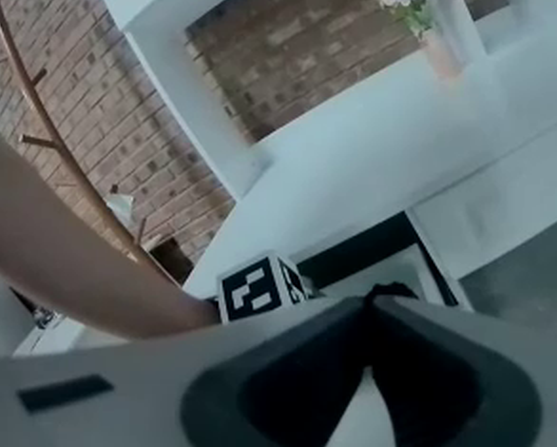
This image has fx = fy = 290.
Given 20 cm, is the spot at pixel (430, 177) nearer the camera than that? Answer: no
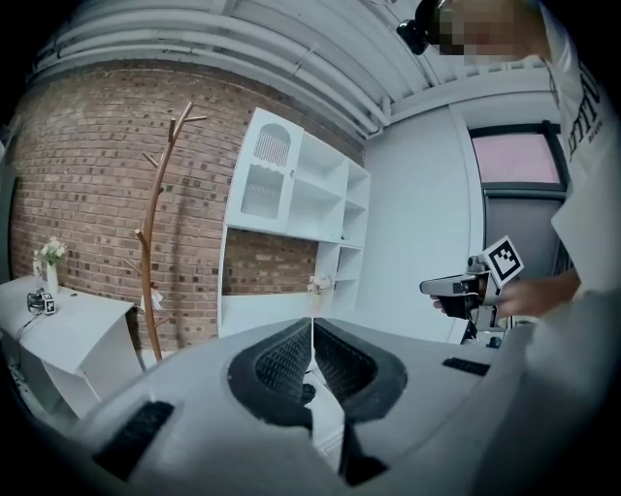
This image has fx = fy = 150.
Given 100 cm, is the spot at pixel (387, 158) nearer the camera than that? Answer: no
